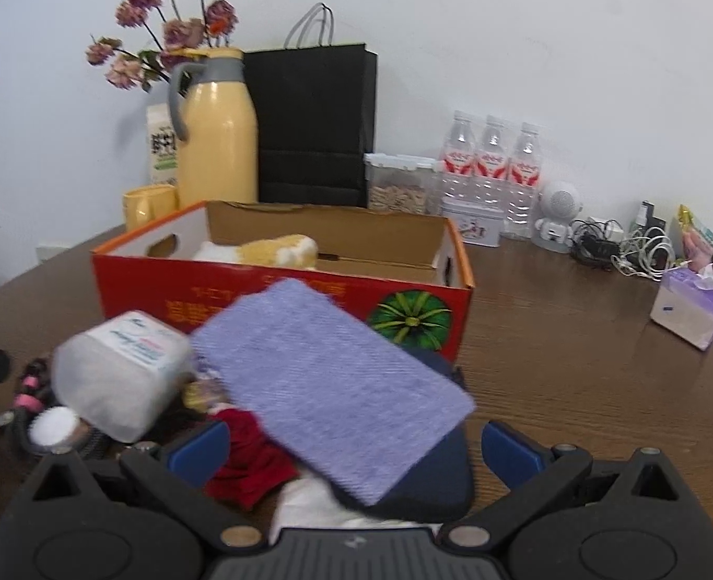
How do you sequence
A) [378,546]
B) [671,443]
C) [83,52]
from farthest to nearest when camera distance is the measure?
[83,52] > [671,443] > [378,546]

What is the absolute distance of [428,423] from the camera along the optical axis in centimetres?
17.6

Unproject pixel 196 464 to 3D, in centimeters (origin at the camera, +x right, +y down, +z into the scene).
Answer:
(-4.7, 5.0, 9.8)

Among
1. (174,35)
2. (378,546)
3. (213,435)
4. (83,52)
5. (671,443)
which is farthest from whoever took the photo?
(83,52)

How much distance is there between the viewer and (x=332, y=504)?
0.16 m

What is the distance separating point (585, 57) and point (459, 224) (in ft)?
1.47

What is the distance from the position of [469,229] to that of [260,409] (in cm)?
51.7

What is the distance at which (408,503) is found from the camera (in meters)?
0.15

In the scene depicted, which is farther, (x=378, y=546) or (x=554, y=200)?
(x=554, y=200)

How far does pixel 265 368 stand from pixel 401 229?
309 millimetres

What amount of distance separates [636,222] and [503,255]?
13.15 inches

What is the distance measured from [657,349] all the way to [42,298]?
73.7 centimetres

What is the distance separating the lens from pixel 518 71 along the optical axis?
1.995ft

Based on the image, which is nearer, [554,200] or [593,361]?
[593,361]

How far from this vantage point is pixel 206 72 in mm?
516

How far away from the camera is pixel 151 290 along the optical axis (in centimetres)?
29.4

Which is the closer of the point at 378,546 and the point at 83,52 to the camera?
the point at 378,546

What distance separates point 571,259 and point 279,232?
1.622 ft

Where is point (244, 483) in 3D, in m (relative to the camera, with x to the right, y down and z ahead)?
(-0.052, 0.088, 0.159)

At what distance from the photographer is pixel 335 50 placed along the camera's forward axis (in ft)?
1.88

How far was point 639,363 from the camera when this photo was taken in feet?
1.03

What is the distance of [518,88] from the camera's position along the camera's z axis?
621 millimetres

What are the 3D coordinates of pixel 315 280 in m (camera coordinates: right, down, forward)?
(-0.028, -0.007, 0.267)
